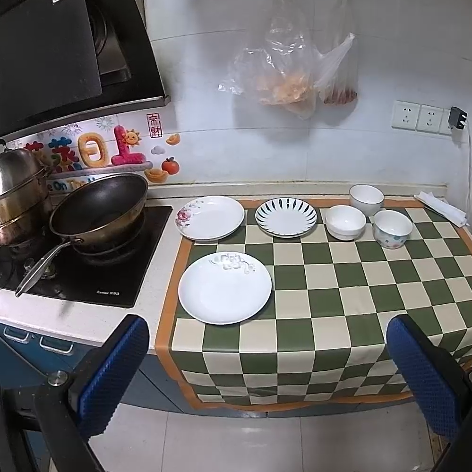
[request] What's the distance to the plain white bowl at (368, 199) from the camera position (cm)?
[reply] Approximately 84.4 centimeters.
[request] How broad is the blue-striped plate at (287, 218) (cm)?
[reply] Approximately 18.0 centimeters.
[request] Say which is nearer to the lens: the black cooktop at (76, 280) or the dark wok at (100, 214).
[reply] The black cooktop.
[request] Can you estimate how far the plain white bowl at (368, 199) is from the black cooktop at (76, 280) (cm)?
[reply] Approximately 88.4 centimeters.
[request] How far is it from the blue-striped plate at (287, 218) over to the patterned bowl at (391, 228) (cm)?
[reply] Approximately 31.2 centimeters.
